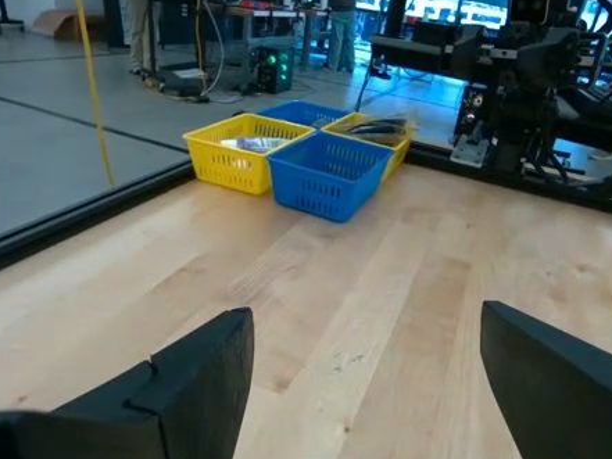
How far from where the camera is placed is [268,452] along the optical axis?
0.243m

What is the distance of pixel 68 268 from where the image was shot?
0.374 metres

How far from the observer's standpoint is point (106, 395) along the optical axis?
0.064 meters

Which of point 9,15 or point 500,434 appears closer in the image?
point 500,434

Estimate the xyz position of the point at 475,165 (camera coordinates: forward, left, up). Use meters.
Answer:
(0.694, -0.265, 0.100)

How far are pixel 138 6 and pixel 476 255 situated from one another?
15.953ft

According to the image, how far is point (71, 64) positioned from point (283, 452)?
18.405ft

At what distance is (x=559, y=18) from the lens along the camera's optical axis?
52.7 cm

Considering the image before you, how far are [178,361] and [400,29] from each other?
4.261 feet

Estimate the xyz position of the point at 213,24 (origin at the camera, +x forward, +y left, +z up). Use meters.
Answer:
(4.610, 0.935, 2.075)

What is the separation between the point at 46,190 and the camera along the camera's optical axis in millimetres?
2263

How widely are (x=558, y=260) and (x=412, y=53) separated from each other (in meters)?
0.814

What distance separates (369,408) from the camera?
278 millimetres

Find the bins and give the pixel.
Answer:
[294, 156]

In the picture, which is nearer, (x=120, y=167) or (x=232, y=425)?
(x=232, y=425)

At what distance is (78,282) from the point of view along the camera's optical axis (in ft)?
1.177

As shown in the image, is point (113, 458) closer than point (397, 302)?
Yes

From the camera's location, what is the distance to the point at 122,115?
347.2cm
